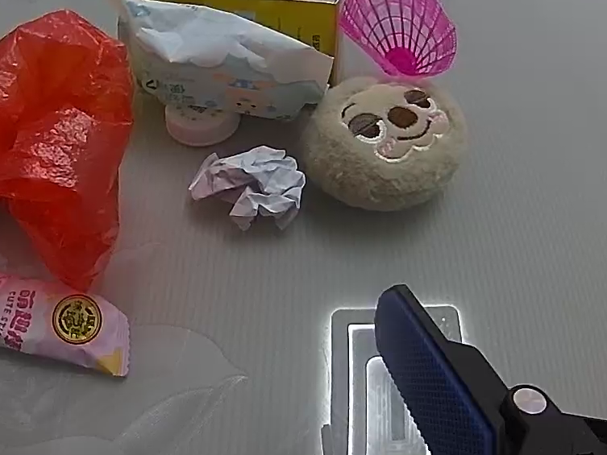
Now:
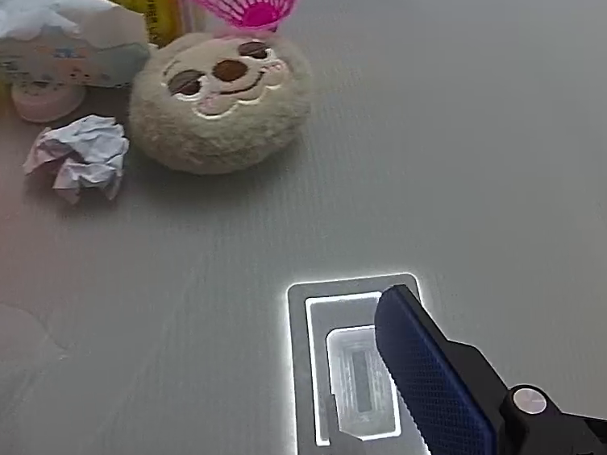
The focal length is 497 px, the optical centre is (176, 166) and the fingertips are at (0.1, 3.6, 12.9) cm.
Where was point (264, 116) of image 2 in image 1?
[435, 162]
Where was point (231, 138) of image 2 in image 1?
[409, 181]
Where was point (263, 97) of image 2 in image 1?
[432, 145]
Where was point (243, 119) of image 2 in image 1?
[418, 164]
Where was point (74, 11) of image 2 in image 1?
[260, 45]
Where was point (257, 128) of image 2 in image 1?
[429, 173]
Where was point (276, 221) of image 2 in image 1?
[433, 258]
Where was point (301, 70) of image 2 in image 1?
[458, 120]
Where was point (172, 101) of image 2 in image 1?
[355, 142]
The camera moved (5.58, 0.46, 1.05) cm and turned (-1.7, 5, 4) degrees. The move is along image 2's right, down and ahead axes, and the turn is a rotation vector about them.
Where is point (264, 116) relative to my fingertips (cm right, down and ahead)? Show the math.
Same point in image 1: (435, 162)
Lens distortion: too large to triangulate
Depth by eye: about 18.1 cm
Right of the camera = (x - centre x) * depth / focal length = (264 - 176) * 18.1 / 497 = 3.2 cm
Down from the camera = (y - centre y) * depth / focal length = (116 - 166) * 18.1 / 497 = -1.8 cm
Offset = (right, down, depth) - fingertips = (3.2, -1.8, 18.1) - (0.1, 3.6, 12.9) = (3.1, -5.4, 5.2) cm
Is that point where the fingertips would close? no
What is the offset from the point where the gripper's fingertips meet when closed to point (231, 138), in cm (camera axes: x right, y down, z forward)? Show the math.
Same point in image 1: (409, 181)
Lens distortion: too large to triangulate
Depth by eye: about 17.8 cm
Right of the camera = (x - centre x) * depth / focal length = (231 - 176) * 17.8 / 497 = 2.0 cm
Down from the camera = (y - centre y) * depth / focal length = (138 - 166) * 17.8 / 497 = -1.0 cm
Offset = (right, down, depth) - fingertips = (2.0, -1.0, 17.8) - (0.1, 3.6, 12.9) = (1.9, -4.6, 4.9) cm
Is that point where the fingertips would close? no
